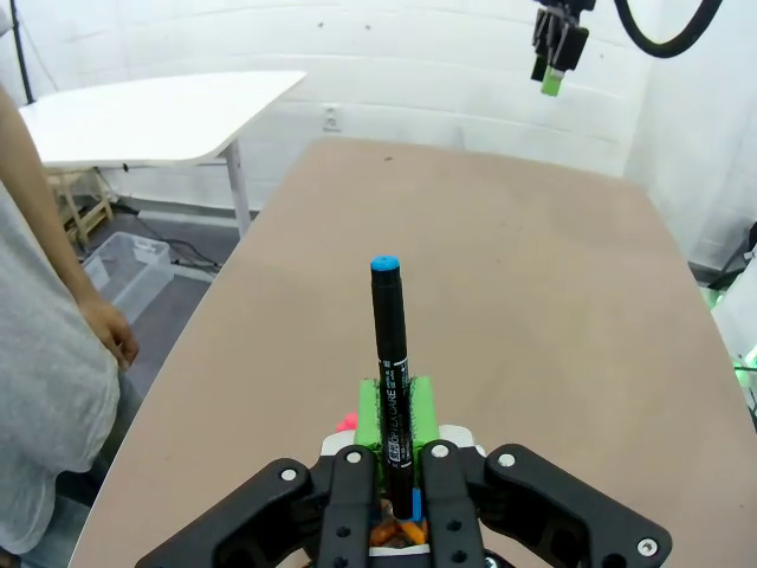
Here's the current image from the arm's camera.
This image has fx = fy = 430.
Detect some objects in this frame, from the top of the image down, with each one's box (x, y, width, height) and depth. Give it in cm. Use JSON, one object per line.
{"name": "white table", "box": [20, 71, 285, 164], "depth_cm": 79.9}
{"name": "clear plastic bin", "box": [84, 232, 90, 91], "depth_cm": 164.9}

